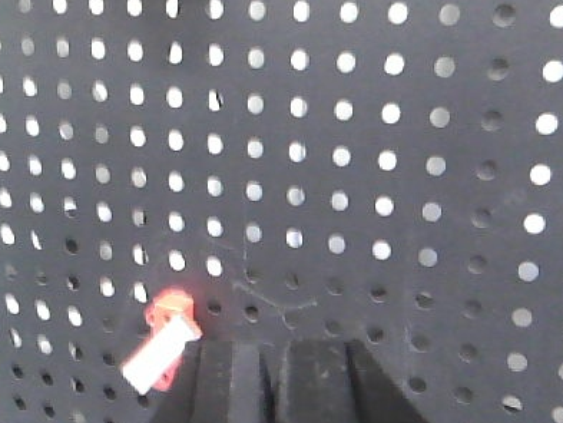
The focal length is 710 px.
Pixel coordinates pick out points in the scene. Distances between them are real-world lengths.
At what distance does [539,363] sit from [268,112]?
4.89 inches

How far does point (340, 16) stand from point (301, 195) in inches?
2.46

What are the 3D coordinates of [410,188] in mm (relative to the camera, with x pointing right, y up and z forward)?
(43, 8, 236)

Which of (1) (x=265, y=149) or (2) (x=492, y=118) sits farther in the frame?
(1) (x=265, y=149)

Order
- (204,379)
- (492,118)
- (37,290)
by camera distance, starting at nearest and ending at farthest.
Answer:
(204,379)
(492,118)
(37,290)

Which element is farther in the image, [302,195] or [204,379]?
[302,195]

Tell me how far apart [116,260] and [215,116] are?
7.5cm

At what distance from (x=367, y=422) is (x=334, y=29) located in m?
0.169

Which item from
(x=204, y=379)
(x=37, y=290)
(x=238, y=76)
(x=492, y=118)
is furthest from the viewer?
(x=37, y=290)

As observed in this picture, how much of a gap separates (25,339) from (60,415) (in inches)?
1.47

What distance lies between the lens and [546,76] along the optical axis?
21.5cm

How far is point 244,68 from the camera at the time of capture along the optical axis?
246mm

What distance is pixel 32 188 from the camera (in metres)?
0.290

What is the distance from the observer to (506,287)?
0.767 ft

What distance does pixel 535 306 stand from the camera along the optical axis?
0.233 m

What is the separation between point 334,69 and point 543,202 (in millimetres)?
79

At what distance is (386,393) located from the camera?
9.4cm

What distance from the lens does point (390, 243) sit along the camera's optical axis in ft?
0.798

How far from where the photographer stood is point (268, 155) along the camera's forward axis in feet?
0.823

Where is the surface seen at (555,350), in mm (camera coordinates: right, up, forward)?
(89, -46, 234)

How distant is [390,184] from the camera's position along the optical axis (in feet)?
0.781

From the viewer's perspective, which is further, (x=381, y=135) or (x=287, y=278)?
(x=287, y=278)

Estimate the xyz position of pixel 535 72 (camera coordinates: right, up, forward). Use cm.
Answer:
(7.7, 4.2, 21.5)
